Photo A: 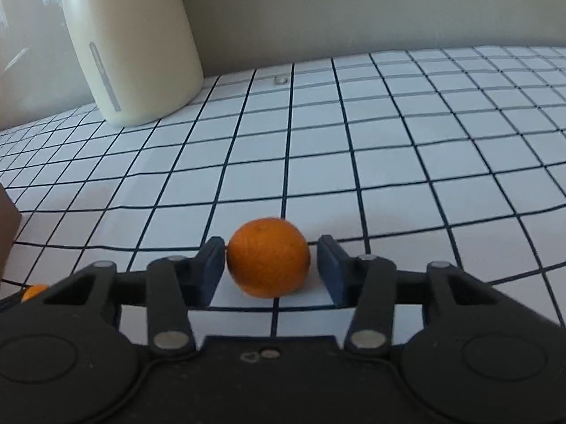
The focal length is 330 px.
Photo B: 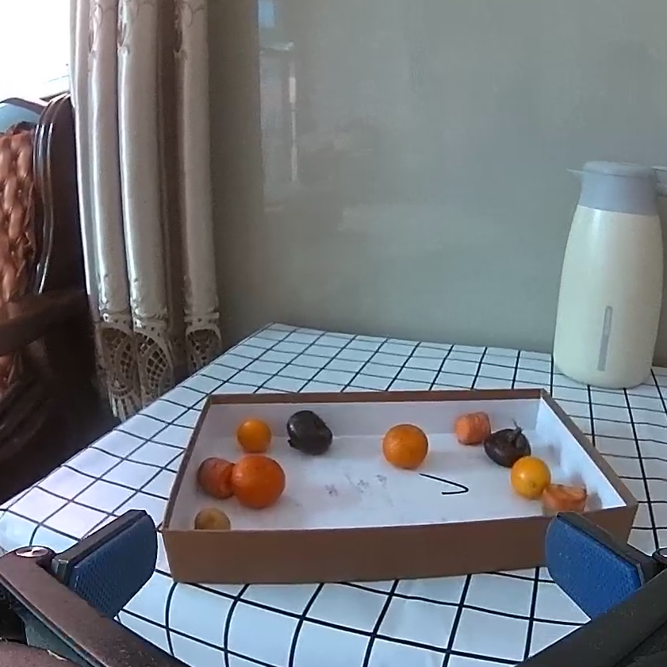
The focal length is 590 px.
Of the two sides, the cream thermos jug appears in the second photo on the right.
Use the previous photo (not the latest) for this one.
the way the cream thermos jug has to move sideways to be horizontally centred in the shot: right.
